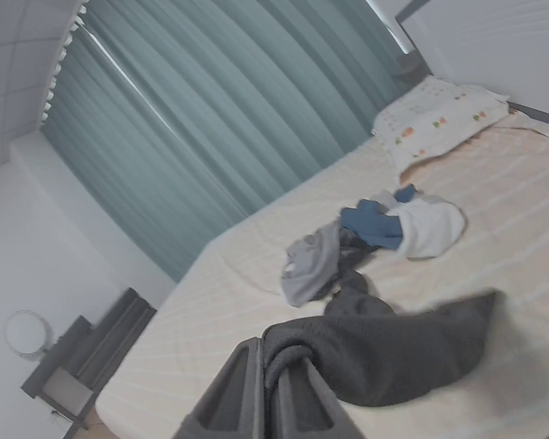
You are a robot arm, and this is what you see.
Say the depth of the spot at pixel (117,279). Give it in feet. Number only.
8.2

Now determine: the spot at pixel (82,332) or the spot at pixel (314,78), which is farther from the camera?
spot at pixel (82,332)

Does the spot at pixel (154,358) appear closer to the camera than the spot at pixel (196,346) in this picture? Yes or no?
No.

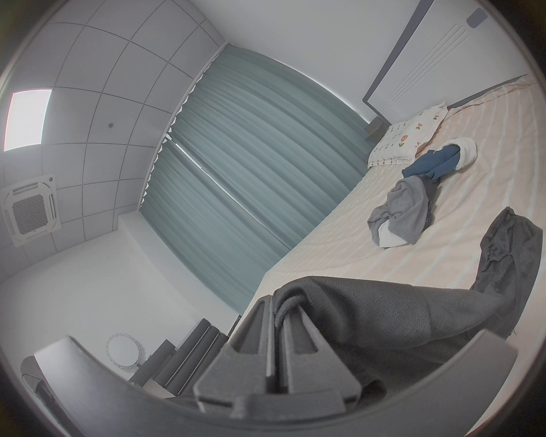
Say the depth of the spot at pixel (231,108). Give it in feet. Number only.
5.2

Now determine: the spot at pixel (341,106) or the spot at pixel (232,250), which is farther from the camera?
spot at pixel (232,250)

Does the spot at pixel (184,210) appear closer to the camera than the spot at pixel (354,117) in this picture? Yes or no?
No.

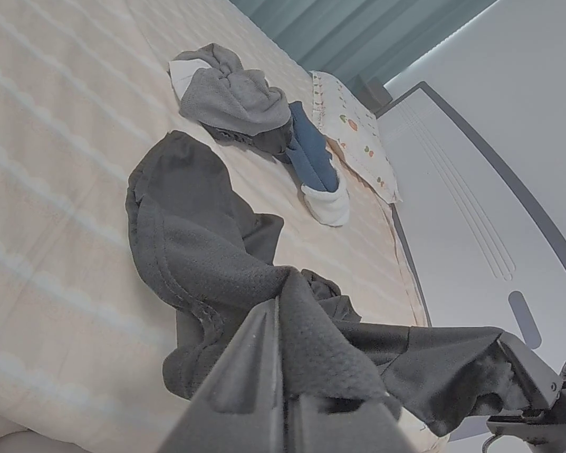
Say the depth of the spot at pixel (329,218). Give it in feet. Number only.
1.9

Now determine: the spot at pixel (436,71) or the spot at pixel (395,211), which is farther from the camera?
spot at pixel (436,71)

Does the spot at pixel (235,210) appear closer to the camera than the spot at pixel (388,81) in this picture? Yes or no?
Yes.

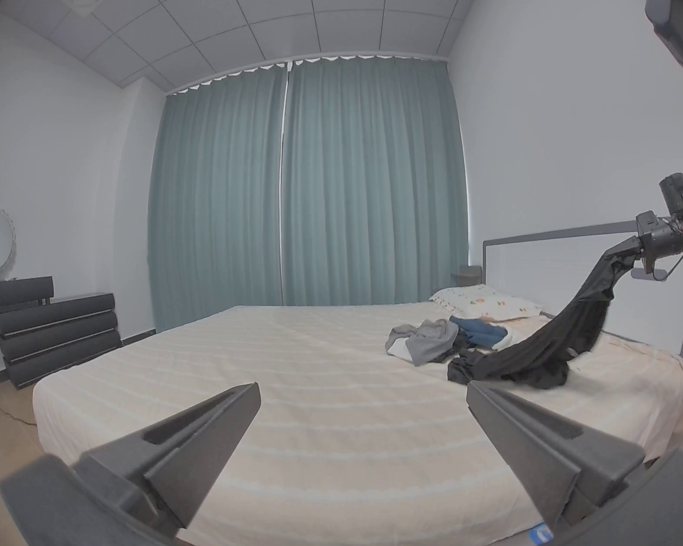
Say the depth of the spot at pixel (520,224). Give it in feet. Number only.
3.7

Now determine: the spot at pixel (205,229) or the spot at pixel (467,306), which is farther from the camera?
spot at pixel (205,229)

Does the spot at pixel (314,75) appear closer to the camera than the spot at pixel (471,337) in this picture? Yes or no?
No.

